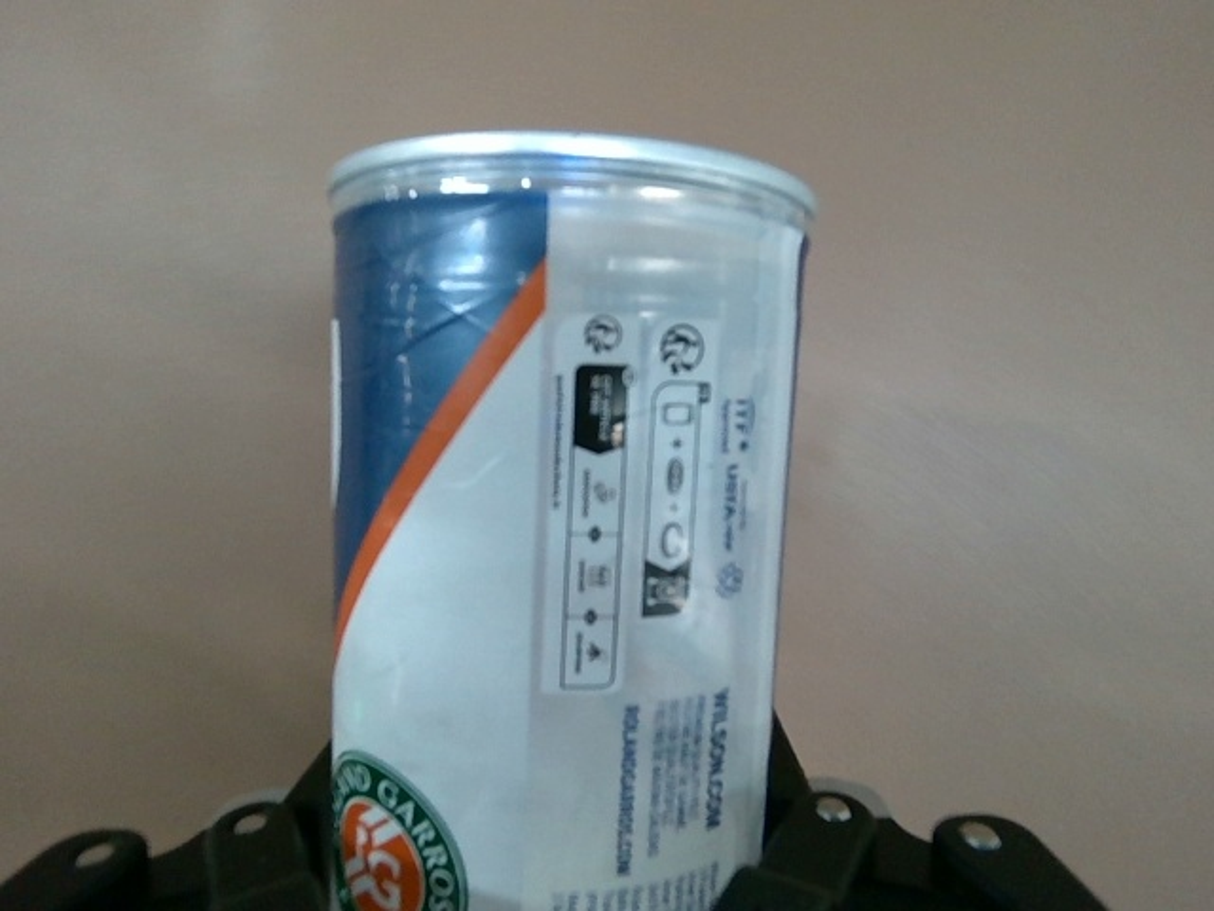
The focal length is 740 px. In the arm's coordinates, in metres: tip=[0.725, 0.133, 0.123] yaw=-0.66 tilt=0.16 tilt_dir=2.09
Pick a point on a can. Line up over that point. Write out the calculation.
Can: at (566, 321)
Where the gripper would land: (625, 595)
Gap right in the picture ~ 0.015 m (measured in the arm's xy plane; from this camera angle, the point appears left of the landing spot)
Gap up in the picture ~ 0.080 m
Picture right, in the arm's axes = (cos(yaw), sin(yaw)) = (cos(-0.66), sin(-0.66)) = (0.790, -0.613)
Picture up, in the arm's axes = (-sin(yaw), cos(yaw)) = (0.613, 0.790)
Move = gap right * picture right + gap up * picture up = 0.015 * (0.790, -0.613) + 0.080 * (0.613, 0.790) = (0.061, 0.054) m
New position = tip + move = (0.725, 0.133) + (0.061, 0.054) = (0.786, 0.187) m
Length of the move = sqrt(0.061**2 + 0.054**2) = 0.081 m
Lined up before moving (within 0.02 m)? 0.081 >= 0.02, so no
